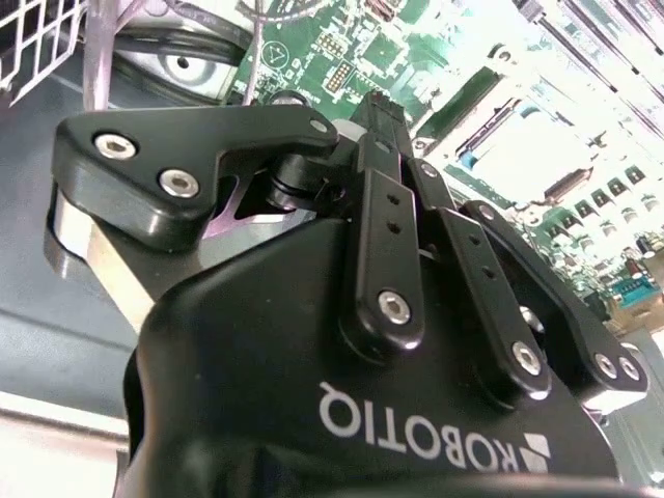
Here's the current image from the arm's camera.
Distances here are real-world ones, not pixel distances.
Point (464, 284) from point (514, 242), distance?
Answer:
0.038 metres
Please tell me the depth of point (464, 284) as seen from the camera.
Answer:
0.094 metres
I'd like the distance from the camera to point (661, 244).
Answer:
0.261 metres
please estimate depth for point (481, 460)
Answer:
0.069 metres
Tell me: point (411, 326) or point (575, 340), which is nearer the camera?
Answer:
Point (411, 326)
